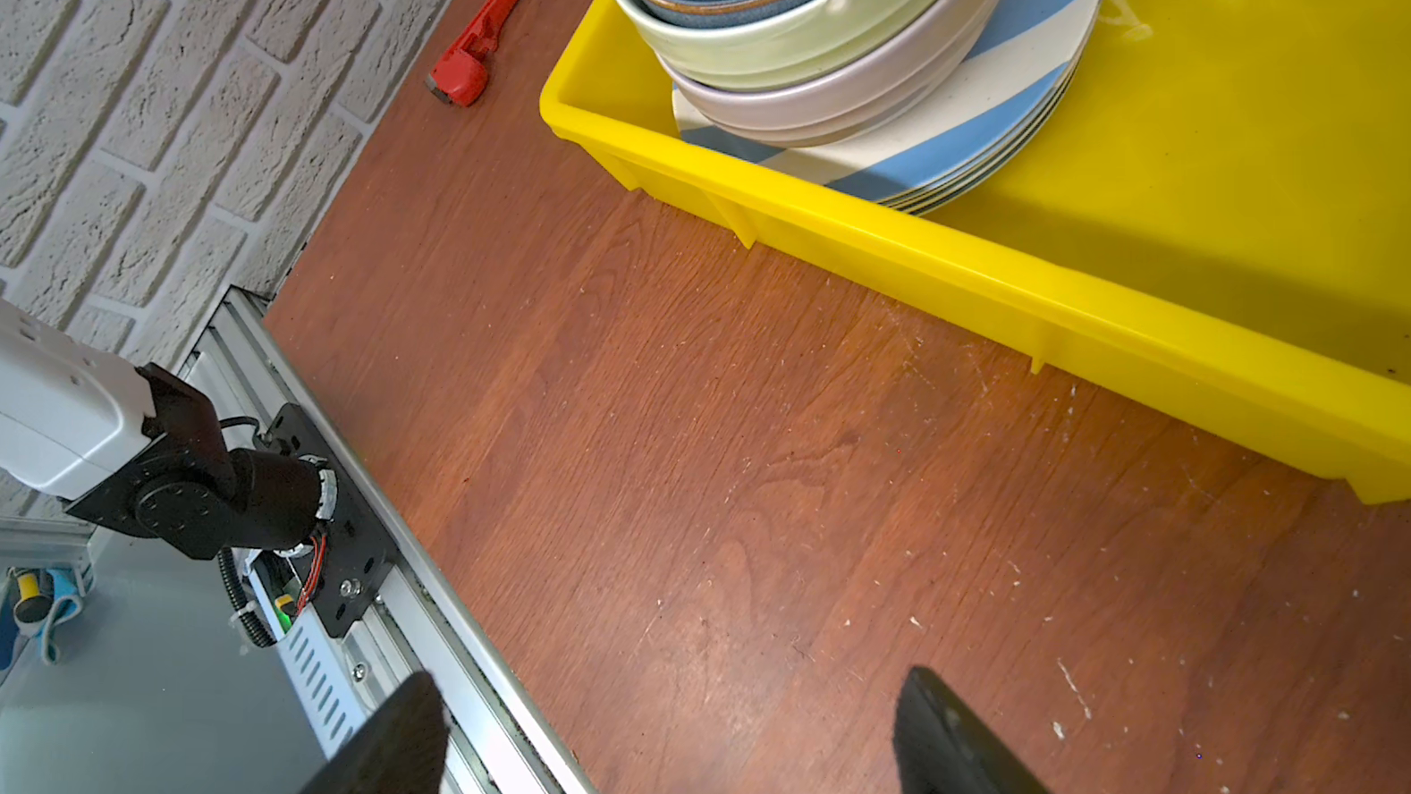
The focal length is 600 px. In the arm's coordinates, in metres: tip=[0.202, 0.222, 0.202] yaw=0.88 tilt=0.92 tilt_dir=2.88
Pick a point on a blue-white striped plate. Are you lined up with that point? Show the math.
Blue-white striped plate: pixel (912, 162)
Spot straight below the gripper: (884, 629)
Offset right in the image ~ 0.042 m
Offset up in the image ~ 0.180 m
Image right, in the arm's axes = (cos(yaw), sin(yaw)) = (cos(0.88), sin(0.88)) = (0.637, 0.771)
Image up, in the arm's axes = (-sin(yaw), cos(yaw)) = (-0.771, 0.637)
Move = offset right * image right + offset up * image up = 0.042 * (0.637, 0.771) + 0.180 * (-0.771, 0.637) = (-0.112, 0.147) m
New position = tip + move = (0.202, 0.222) + (-0.112, 0.147) = (0.090, 0.369) m
Length of the move = sqrt((-0.112)**2 + 0.147**2) = 0.185 m
Lined up (within 0.02 m)? 0.185 >= 0.02, so no
